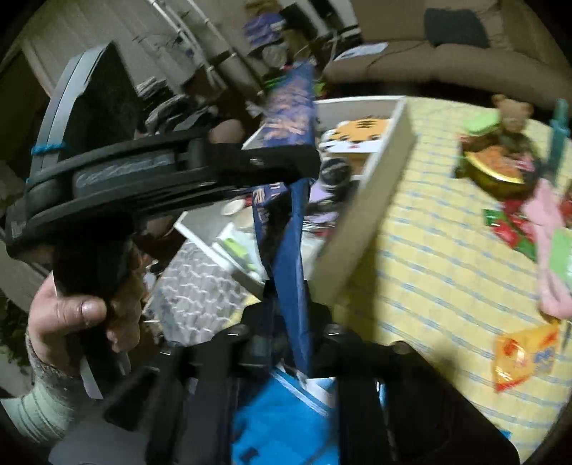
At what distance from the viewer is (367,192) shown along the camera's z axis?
25.2 cm

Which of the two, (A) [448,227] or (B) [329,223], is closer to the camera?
(A) [448,227]

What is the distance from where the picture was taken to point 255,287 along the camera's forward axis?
0.742 feet

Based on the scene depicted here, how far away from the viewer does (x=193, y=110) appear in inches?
39.87

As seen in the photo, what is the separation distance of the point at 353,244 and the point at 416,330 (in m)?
0.132

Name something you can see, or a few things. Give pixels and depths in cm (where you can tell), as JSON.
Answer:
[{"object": "round gold-rimmed tin", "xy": [497, 171]}, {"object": "small brown teddy bear", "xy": [511, 111]}, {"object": "bench", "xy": [429, 250], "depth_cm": 24.5}, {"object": "orange snack packet", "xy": [525, 354]}]

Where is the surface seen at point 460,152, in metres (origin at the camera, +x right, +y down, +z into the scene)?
(0.260, -0.116, 0.234)

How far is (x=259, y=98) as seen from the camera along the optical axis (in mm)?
1335

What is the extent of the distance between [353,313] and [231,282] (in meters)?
0.230

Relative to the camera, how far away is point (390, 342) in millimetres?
209

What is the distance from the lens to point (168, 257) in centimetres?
101.3

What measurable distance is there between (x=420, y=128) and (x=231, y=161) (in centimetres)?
47.0

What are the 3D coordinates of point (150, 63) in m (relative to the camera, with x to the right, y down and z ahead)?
(-0.983, -1.226, 1.035)

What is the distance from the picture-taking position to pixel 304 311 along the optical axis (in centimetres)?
9.4

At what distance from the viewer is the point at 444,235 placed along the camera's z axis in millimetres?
241

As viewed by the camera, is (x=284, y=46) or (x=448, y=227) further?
(x=284, y=46)

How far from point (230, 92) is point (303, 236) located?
3.233 ft

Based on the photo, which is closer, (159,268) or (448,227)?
(448,227)
